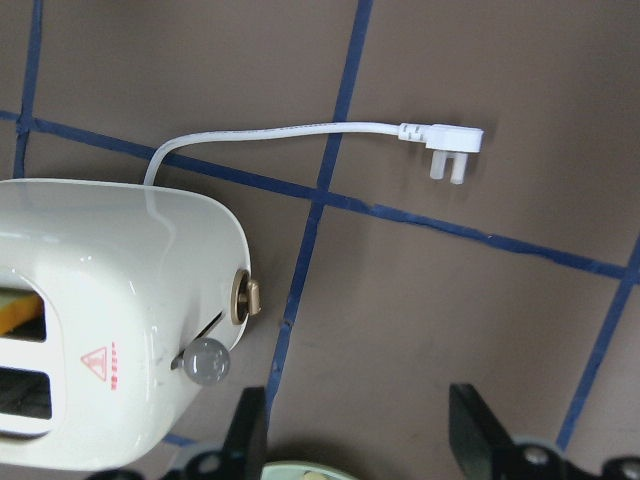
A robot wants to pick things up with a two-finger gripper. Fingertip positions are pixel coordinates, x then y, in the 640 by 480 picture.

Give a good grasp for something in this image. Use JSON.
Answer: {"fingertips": [[407, 157], [412, 110]]}

